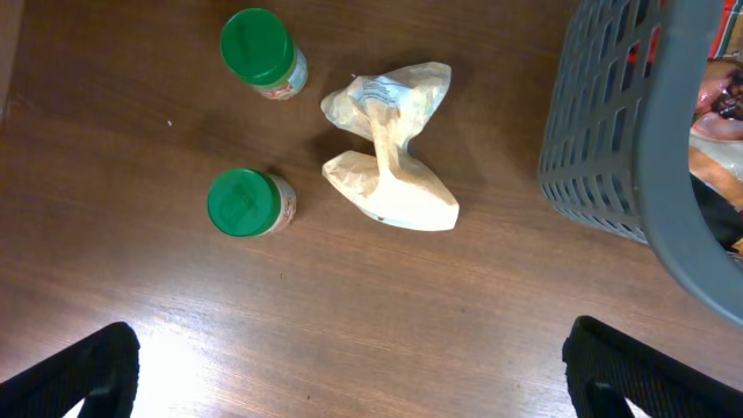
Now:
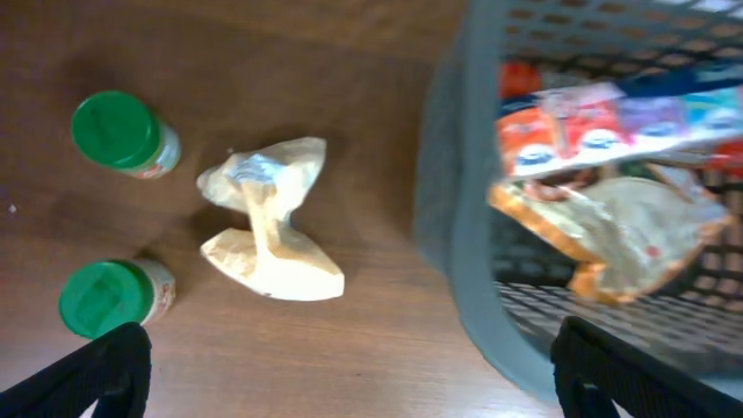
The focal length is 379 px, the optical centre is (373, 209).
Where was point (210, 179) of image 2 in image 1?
[334, 101]
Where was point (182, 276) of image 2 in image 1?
[303, 195]
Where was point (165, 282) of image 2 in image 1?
[289, 196]
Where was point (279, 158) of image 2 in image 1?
[403, 81]
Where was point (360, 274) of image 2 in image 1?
[473, 210]
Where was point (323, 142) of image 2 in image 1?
[448, 67]
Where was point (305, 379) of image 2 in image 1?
[409, 306]
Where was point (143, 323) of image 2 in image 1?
[270, 230]
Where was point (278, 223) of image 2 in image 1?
[397, 148]
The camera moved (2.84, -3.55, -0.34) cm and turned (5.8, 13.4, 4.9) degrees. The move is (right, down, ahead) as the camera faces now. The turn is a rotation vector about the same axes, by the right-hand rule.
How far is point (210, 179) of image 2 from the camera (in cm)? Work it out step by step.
Same point in image 1: (334, 101)
Lens distortion: small
Corrected for the turn = (334, 101) rotated by (-5.8, -13.4, -4.9) degrees = (235, 144)
Shift in y = 144 - 179 = -35 px
Pixels from centre = 144 - 209 = -65 px
Depth = (focal length * move down - pixels from centre * move ahead) / shift = (379 * (-3.55) - (-65) * (-0.34)) / (-35) = (-1345.45 - 22.1) / (-35) = -1367.55 / (-35) = 39.1 cm
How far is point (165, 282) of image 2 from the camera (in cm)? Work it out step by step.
Same point in image 1: (289, 196)
Lens distortion: small
Corrected for the turn = (289, 196) rotated by (-5.8, -13.4, -4.9) degrees = (189, 247)
Shift in y = 247 - 282 = -35 px
Pixels from centre = 247 - 209 = 38 px
Depth = (focal length * move down - pixels from centre * move ahead) / shift = (379 * (-3.55) - 38 * (-0.34)) / (-35) = (-1345.45 - (-12.92)) / (-35) = -1332.53 / (-35) = 38.1 cm
